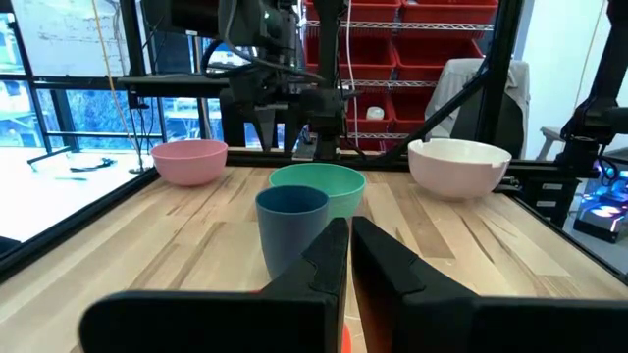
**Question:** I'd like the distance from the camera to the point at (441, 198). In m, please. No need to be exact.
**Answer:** Looking through the camera, the point at (441, 198) is about 0.61 m away.

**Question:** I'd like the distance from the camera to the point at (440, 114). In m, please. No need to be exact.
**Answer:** Looking through the camera, the point at (440, 114) is about 0.72 m away.

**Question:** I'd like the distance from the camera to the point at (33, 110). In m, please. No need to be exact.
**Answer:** Looking through the camera, the point at (33, 110) is about 3.12 m away.

